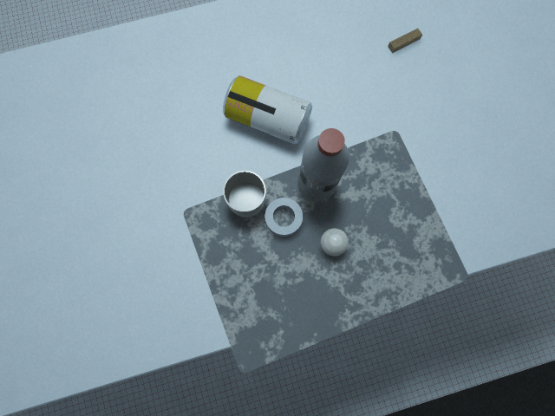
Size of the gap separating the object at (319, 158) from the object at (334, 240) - 4.7 centimetres
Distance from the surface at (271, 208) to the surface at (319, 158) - 14.7 centimetres
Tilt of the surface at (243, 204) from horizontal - 0 deg
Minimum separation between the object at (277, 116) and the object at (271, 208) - 8.3 centimetres
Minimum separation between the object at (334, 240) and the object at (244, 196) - 9.6 centimetres
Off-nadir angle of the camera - 13 deg
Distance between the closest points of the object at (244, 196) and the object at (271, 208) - 0.6 centimetres
